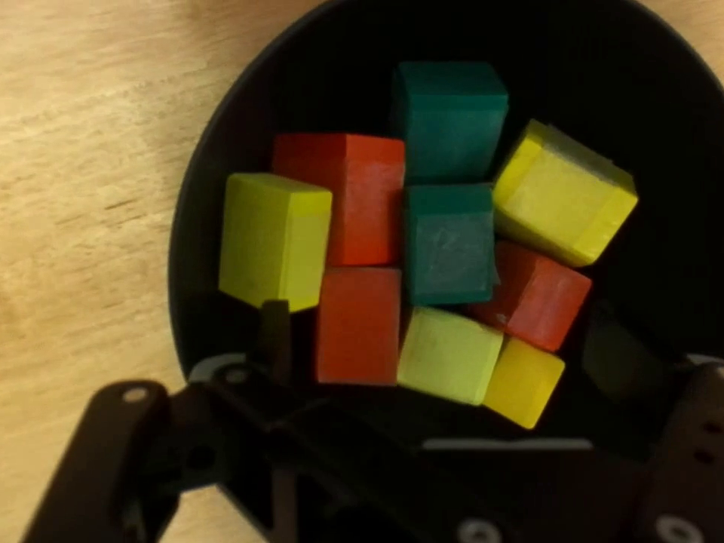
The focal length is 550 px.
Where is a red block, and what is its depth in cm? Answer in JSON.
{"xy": [351, 163], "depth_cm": 16.5}
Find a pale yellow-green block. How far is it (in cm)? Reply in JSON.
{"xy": [277, 206], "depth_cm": 15.6}
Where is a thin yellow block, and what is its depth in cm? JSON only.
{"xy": [565, 194], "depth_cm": 17.5}
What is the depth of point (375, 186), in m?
0.17
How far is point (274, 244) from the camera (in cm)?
15.8
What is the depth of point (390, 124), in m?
0.20
